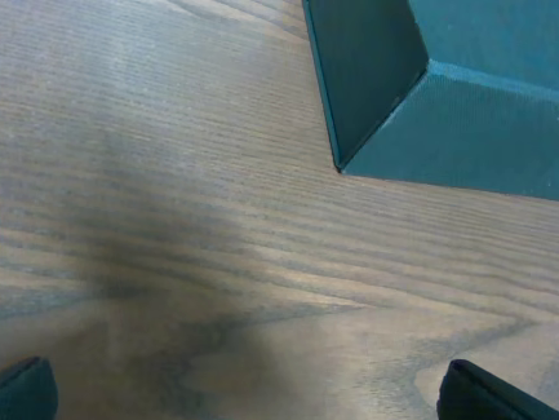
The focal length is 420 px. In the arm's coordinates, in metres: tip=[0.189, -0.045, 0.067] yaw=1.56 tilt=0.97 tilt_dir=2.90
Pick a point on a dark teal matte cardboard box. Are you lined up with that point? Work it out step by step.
Dark teal matte cardboard box: at (489, 92)
Spot straight below the gripper: (176, 410)
Offset right in the picture ≈ 0.120 m
Offset up in the picture ≈ 0.132 m
Picture right, in the arm's axes = (cos(yaw), sin(yaw)) = (cos(1.56), sin(1.56)) = (0.011, 1.000)
Picture up, in the arm's axes = (-sin(yaw), cos(yaw)) = (-1.000, 0.011)
Move = offset right * picture right + offset up * picture up = 0.120 * (0.011, 1.000) + 0.132 * (-1.000, 0.011) = (-0.131, 0.121) m
New position = tip + move = (0.189, -0.045) + (-0.131, 0.121) = (0.058, 0.076) m
Distance to move = sqrt((-0.131)^2 + 0.121^2) = 0.178 m
Lined up (within 0.02 m)? 0.178 >= 0.02, so no
